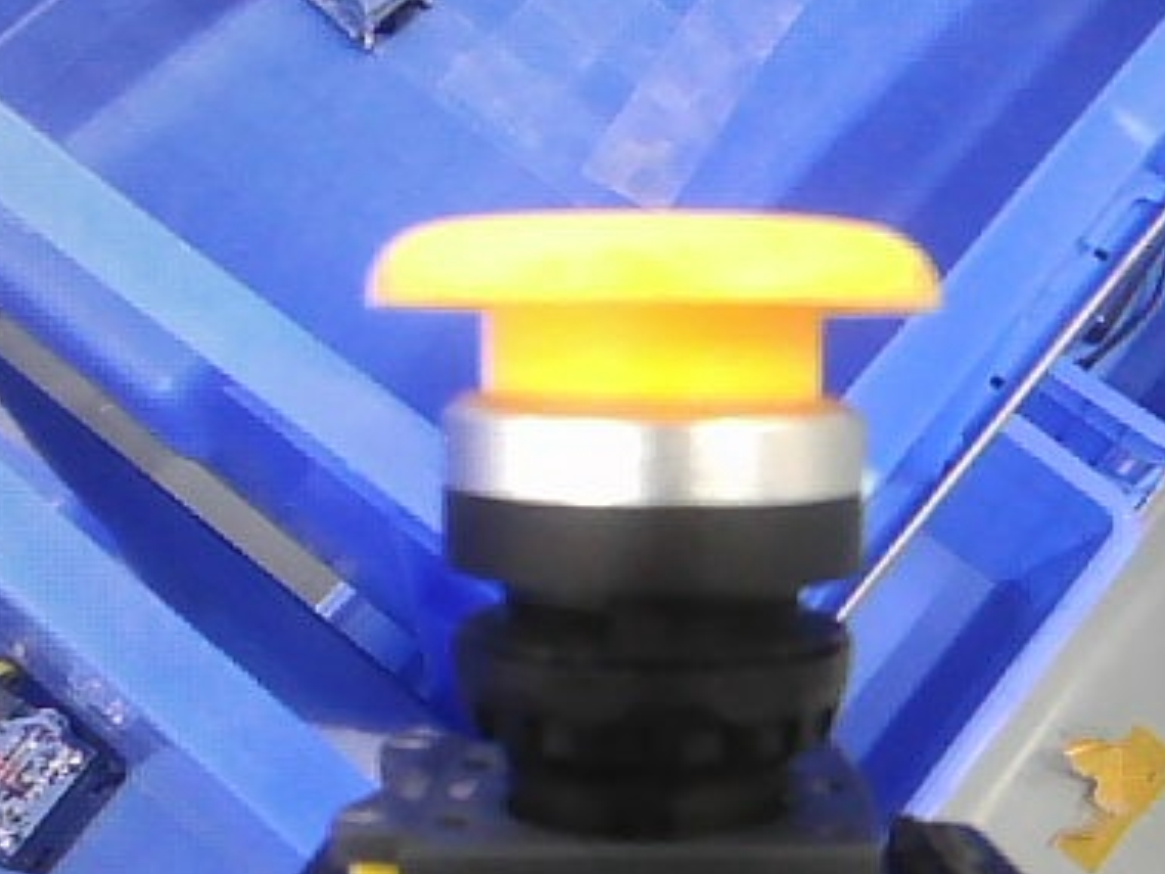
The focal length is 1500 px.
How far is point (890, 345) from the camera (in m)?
0.268
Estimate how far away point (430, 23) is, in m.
0.485
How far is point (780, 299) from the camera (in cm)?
9.4
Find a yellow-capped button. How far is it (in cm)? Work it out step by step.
Location: (691, 314)
Endpoints: (654, 213), (654, 415)
Apparent size = 415 - 213 = 202 px
True size ~ 1.3 cm
Distance = focal length * true size / apparent size = 1500 * 1.3 / 202 = 9.7 cm
